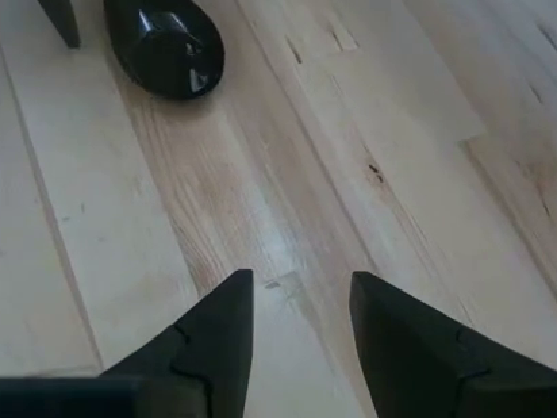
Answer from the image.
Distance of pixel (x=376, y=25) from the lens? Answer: 0.253 m.
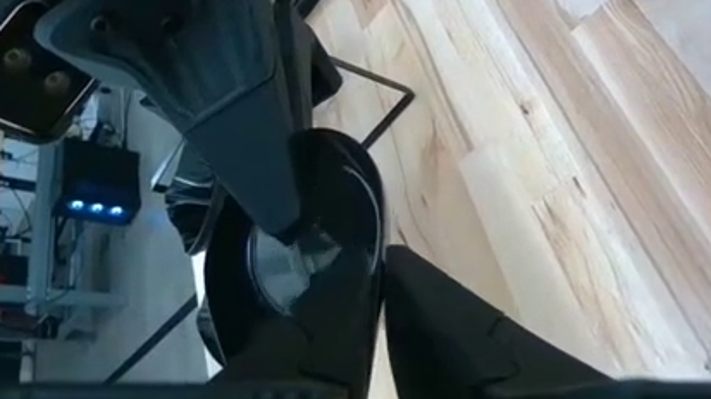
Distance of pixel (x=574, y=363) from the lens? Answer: 0.065 m.
